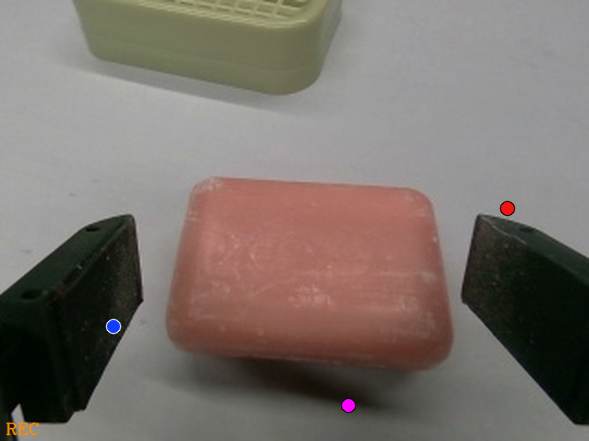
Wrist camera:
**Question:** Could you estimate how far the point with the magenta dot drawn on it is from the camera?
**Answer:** 12.0cm

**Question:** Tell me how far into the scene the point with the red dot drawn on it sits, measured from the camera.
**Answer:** 15.9cm

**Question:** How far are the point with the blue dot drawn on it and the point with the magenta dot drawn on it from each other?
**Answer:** 7.5cm

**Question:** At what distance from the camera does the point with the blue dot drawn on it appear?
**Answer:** 8.0cm

